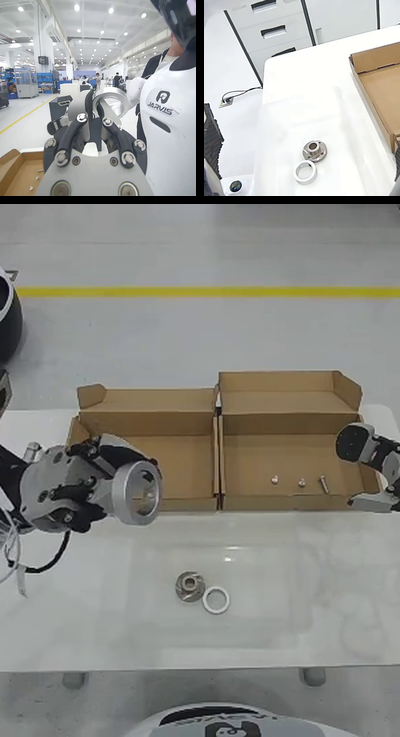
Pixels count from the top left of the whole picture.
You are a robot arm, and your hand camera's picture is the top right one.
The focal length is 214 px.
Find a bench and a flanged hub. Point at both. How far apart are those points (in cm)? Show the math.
Bench: pixel (316, 78), depth ≈ 70.8 cm
Flanged hub: pixel (314, 148), depth ≈ 48.7 cm
Offset across the image ≈ 17.3 cm
Depth offset = 70.8 − 48.7 = 22.1 cm
Distance = √(offset across the image² + depth offset²) = √(17.3² + 22.1²) = 28.1 cm
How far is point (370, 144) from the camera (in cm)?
47.7
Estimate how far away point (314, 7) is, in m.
1.034
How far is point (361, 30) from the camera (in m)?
1.145
